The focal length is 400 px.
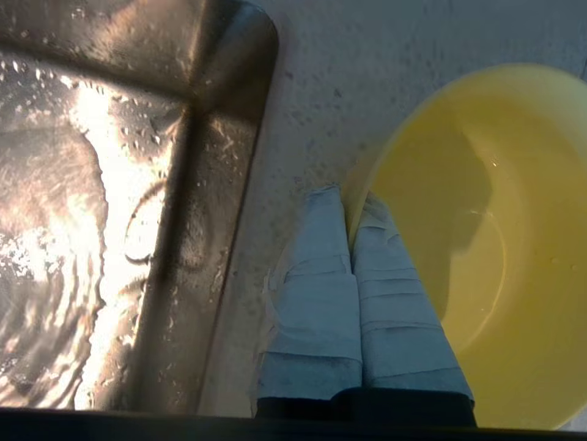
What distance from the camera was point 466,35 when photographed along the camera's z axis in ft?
0.623

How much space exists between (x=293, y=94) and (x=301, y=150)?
2.4 centimetres

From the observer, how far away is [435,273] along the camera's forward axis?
179 mm

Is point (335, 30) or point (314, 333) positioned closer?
point (314, 333)

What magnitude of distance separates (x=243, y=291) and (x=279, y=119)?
3.01 inches

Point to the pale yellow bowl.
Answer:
[524,244]

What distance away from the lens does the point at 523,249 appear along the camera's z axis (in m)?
0.185

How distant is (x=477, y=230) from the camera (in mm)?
182

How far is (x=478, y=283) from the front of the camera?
7.30 inches

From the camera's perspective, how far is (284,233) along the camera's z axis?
175 millimetres

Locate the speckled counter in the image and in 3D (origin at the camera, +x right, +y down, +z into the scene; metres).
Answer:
(317,92), at (0.010, -0.056, 0.172)

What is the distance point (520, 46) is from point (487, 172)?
0.076 meters

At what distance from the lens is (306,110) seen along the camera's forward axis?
17.2 centimetres

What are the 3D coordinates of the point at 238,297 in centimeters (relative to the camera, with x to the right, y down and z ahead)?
(-2.4, 3.4, 17.4)

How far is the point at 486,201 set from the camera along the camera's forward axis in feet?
0.593

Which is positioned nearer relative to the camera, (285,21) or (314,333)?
(314,333)

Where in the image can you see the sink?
(35, 214)

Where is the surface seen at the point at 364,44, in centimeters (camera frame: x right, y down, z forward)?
(3.2, -7.9, 17.6)
